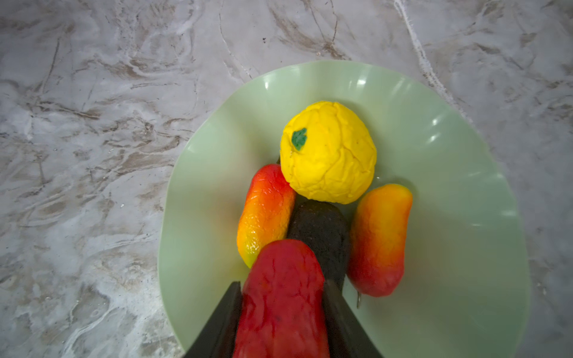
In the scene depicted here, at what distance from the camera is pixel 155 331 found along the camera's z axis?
178 mm

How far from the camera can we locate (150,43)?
23.8 cm

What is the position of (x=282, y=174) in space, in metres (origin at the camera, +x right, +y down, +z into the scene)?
(0.000, -0.001, 0.157)

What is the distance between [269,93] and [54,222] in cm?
24.7

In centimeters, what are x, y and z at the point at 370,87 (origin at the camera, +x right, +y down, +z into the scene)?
(6.4, -6.1, 14.7)

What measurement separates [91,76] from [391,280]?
35.8 cm

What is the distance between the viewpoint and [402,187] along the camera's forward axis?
0.488 ft

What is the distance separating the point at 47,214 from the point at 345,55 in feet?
1.14

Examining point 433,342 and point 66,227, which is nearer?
point 433,342

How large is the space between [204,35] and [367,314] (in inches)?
12.26

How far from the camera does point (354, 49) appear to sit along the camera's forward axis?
22.1cm

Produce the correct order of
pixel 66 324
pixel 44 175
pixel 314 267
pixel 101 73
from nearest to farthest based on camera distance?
pixel 314 267, pixel 66 324, pixel 44 175, pixel 101 73

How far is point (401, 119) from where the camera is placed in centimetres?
15.0

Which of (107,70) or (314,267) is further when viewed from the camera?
(107,70)

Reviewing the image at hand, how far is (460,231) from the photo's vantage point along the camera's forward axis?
138mm

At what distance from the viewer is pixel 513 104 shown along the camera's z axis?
0.651 feet

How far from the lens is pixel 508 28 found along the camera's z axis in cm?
21.5

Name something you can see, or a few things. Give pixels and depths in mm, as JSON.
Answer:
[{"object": "red-yellow fruit", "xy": [266, 213], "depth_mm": 147}, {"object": "red strawberry-like fruit", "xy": [282, 309], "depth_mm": 69}, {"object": "pale green fruit bowl", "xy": [449, 191], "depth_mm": 142}, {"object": "round yellow fruit", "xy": [328, 151], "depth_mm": 119}, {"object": "dark oval fruit", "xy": [319, 229], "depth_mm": 139}]
